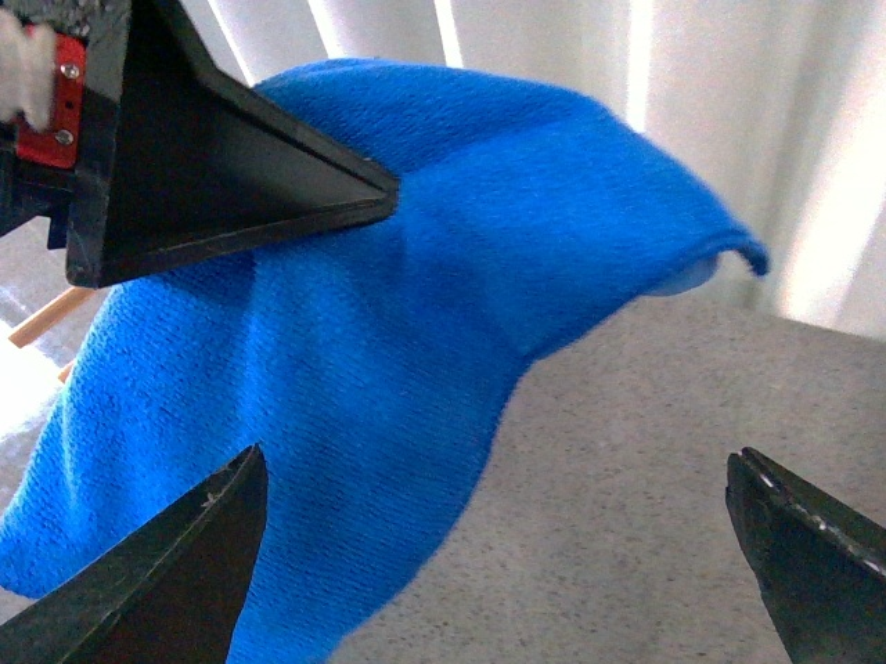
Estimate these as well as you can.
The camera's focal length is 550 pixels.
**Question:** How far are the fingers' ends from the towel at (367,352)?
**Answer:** 6.2 centimetres.

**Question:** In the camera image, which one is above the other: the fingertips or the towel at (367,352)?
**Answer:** The towel at (367,352).

